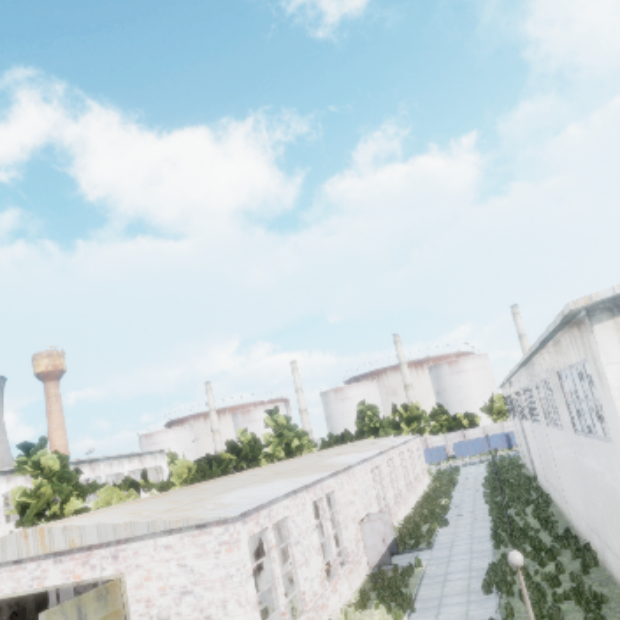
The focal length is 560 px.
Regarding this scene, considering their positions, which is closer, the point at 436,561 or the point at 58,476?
the point at 436,561

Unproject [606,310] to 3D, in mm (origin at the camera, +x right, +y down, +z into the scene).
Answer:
(6462, 46, 11983)

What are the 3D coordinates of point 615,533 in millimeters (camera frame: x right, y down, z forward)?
(8643, 6347, 15355)

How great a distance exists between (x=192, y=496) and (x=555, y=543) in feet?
51.9

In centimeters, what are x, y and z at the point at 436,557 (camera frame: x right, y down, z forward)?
(607, 1189, 2618)

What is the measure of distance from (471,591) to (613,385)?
12.2m

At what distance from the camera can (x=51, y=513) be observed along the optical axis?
30.0 meters

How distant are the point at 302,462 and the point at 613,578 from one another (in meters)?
18.3

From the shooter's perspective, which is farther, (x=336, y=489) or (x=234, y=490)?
(x=336, y=489)

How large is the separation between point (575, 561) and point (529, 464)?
26.7m

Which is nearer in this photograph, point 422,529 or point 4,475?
point 422,529

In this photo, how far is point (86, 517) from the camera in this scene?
17.5 meters

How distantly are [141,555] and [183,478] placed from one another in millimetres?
31022

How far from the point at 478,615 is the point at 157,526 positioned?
418 inches

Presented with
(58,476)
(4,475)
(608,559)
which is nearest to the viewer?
(608,559)

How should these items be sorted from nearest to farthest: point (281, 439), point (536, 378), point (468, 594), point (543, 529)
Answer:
1. point (468, 594)
2. point (536, 378)
3. point (543, 529)
4. point (281, 439)

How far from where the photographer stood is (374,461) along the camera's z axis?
34.5m

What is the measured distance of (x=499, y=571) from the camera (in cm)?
2093

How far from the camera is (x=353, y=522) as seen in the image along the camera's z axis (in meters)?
26.2

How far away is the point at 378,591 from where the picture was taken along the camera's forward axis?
21496mm

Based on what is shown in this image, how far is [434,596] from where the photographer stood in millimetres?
20498

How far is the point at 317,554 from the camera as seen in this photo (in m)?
20.3

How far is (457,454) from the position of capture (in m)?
77.2
